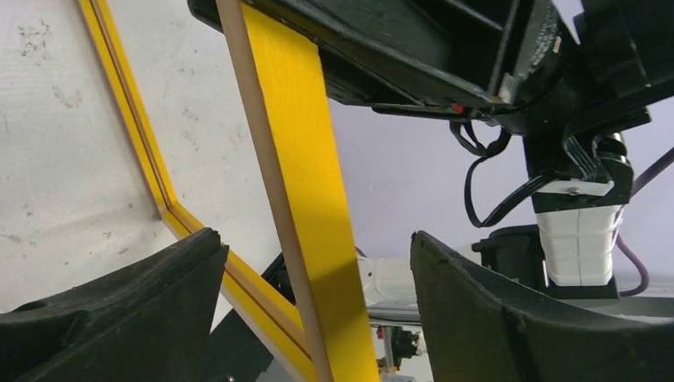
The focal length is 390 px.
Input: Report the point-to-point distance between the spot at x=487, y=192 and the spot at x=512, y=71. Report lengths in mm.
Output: 741 millimetres
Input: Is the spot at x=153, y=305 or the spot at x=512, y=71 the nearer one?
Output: The spot at x=153, y=305
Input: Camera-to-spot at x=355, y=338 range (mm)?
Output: 131 millimetres
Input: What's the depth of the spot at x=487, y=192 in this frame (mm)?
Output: 822 millimetres
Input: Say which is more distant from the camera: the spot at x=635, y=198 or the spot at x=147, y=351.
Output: The spot at x=635, y=198
